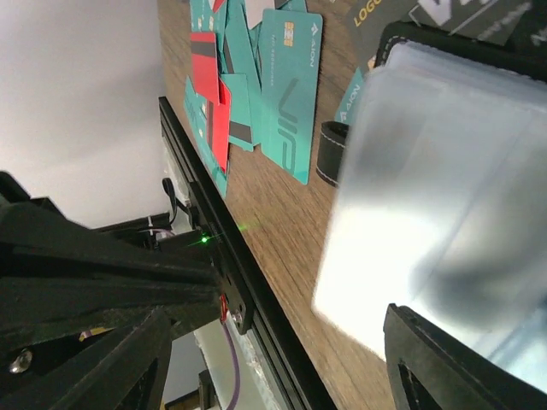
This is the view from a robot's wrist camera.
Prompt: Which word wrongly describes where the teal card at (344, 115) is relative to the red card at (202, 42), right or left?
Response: left

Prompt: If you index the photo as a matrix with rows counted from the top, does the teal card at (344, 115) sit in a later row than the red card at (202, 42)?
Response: yes

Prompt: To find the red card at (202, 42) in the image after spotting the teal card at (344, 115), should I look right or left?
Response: left

